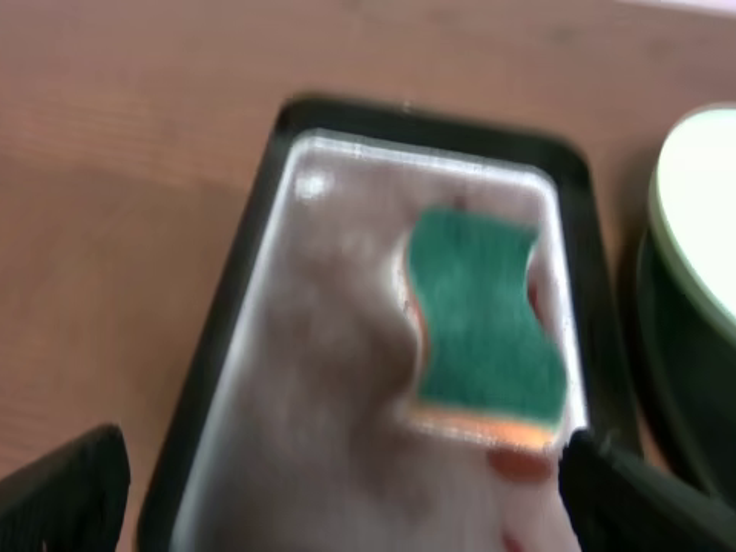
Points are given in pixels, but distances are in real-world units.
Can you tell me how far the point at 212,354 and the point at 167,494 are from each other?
0.065 m

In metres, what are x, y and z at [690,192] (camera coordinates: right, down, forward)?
(0.201, -0.052, 0.317)

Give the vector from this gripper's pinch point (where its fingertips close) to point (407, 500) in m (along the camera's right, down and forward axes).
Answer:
(0.022, 0.061, 0.116)

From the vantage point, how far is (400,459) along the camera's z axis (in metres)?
0.221

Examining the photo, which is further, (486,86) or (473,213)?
(486,86)

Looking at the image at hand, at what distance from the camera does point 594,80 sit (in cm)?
43.6

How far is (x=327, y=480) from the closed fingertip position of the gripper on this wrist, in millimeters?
129

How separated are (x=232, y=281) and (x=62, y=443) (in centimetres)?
10.9

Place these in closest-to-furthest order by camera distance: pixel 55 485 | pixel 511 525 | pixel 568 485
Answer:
pixel 55 485, pixel 568 485, pixel 511 525

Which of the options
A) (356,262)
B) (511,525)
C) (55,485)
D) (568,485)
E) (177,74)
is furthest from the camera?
(177,74)

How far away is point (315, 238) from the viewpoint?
0.928 feet

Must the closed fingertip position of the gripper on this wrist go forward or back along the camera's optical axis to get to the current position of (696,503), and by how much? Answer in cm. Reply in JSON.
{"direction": "back", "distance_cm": 2.8}

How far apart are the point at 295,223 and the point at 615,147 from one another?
0.854ft

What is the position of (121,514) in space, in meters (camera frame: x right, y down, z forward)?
(-0.047, 0.045, 0.092)

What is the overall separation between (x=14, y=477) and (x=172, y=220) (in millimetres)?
246

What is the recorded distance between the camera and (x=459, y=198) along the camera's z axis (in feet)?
1.033

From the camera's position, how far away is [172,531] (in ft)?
0.658

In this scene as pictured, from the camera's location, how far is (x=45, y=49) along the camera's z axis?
370 millimetres

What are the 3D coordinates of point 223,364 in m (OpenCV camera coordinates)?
(-0.071, 0.043, 0.242)

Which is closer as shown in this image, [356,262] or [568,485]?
[568,485]

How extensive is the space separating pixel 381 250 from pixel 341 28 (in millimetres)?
252

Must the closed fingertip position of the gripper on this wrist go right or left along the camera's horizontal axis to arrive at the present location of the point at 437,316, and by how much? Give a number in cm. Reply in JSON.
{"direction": "right", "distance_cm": 4.2}

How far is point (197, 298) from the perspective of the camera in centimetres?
26.7

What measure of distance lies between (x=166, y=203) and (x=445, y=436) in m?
0.212

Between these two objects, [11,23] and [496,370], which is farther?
[11,23]

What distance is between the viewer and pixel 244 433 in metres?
0.220

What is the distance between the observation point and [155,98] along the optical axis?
1.159ft
